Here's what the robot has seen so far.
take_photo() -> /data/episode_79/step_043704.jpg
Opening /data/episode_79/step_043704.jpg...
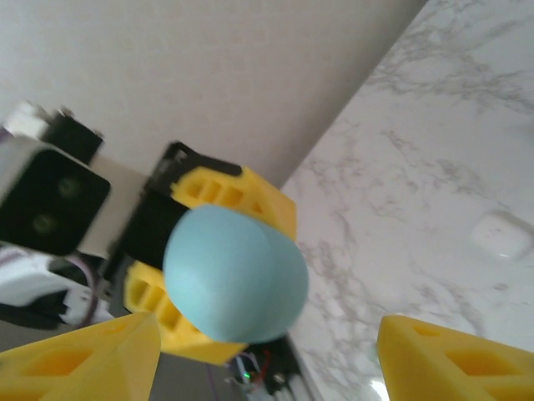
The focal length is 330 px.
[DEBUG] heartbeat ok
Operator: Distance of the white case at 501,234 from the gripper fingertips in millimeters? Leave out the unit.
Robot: 392
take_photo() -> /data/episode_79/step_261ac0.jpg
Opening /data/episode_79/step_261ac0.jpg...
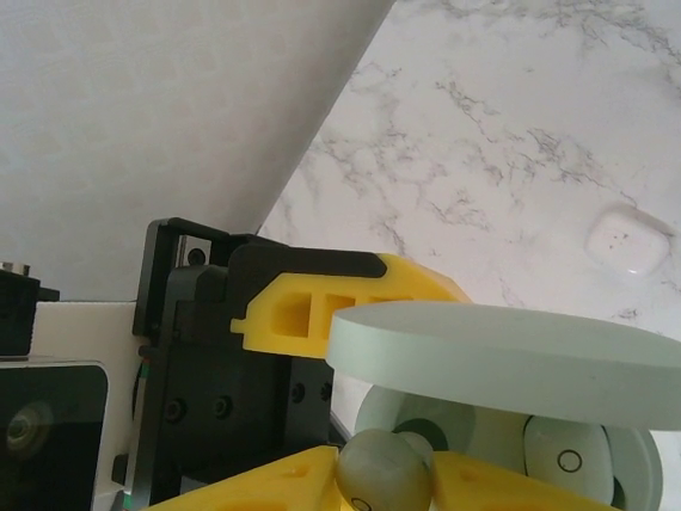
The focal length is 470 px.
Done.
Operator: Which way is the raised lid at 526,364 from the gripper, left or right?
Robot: right
